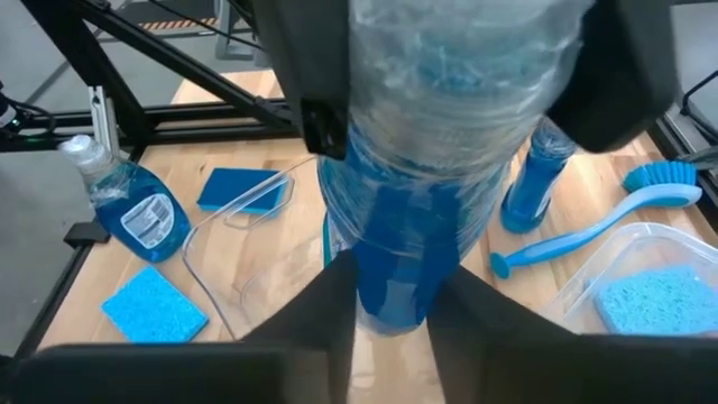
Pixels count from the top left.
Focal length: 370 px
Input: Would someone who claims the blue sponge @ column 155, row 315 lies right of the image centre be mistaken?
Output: Yes.
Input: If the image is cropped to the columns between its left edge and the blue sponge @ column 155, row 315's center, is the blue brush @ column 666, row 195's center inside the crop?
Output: No.
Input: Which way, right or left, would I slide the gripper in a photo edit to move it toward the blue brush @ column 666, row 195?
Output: Right.
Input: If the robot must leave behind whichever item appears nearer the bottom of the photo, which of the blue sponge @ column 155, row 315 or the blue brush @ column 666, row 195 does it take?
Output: The blue brush.
